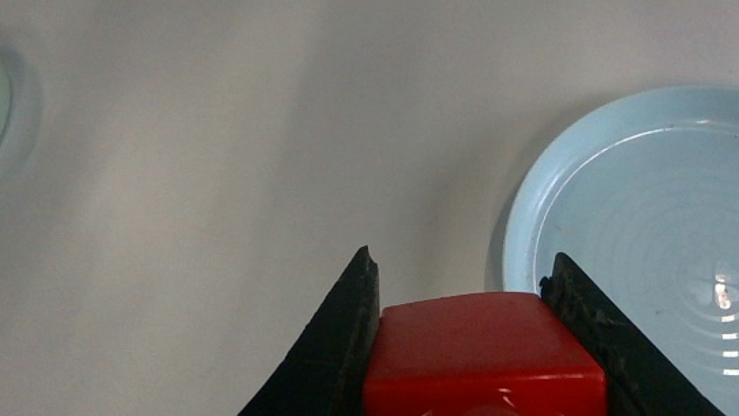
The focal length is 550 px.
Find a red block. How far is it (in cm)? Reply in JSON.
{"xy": [476, 377], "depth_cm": 7.0}
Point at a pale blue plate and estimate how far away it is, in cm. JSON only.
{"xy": [691, 197], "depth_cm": 25.6}
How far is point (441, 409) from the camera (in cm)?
6.9
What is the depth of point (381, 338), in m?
0.086
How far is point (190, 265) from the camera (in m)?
0.287
